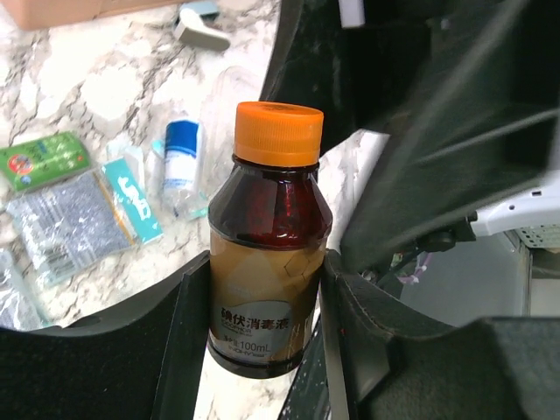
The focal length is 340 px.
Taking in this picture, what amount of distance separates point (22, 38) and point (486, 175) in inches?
14.49

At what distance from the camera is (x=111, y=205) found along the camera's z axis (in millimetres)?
295

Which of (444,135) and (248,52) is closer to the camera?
(444,135)

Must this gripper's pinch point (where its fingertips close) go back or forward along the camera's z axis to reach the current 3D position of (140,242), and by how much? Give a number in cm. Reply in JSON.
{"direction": "forward", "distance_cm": 15.6}

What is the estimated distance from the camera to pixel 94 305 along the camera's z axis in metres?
0.281

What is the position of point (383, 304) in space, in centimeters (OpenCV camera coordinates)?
(2.5, 2.3, 8.6)

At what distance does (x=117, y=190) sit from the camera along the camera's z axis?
0.986ft

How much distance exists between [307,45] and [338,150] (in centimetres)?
38.3

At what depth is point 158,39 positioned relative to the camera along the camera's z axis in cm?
37.1

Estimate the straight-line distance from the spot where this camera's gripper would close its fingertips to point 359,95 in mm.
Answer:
90

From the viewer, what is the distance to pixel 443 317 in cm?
59.0

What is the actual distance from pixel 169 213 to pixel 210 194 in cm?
5.1

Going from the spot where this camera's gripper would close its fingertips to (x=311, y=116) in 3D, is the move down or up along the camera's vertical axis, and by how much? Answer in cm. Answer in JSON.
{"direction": "up", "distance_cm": 4.8}

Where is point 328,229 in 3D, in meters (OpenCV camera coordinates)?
(0.016, 0.005, 0.119)

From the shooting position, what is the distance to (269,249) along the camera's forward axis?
10.7 cm

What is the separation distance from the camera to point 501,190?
109 millimetres

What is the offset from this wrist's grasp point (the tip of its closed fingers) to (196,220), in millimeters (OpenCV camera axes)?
(-82, -13, 203)

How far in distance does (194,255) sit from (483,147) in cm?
28.8

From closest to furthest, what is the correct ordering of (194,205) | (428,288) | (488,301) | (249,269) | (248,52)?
1. (249,269)
2. (194,205)
3. (248,52)
4. (428,288)
5. (488,301)

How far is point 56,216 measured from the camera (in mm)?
265

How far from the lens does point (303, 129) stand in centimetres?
10.1

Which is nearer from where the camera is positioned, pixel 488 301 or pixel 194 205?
pixel 194 205

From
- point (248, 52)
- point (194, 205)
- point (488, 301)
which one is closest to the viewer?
point (194, 205)

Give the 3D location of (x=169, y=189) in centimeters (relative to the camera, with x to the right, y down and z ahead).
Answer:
(-10.2, -2.2, 30.5)

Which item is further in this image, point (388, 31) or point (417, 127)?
point (388, 31)

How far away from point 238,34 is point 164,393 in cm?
45.7

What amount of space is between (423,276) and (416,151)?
54.1 cm
